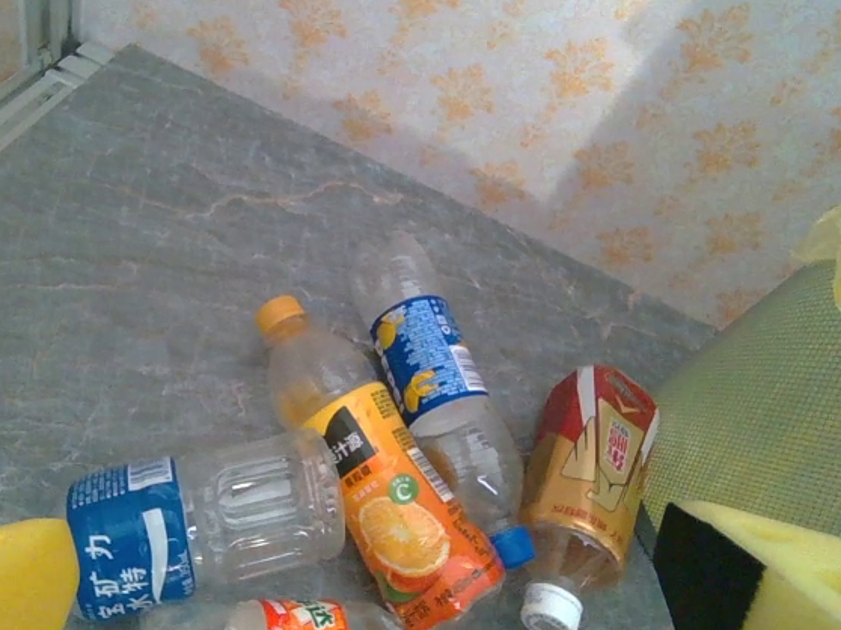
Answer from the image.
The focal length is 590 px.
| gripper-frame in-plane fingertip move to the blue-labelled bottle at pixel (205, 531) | left 6.8 cm, then down 12.5 cm |
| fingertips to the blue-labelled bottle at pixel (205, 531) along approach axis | 12.0 cm |
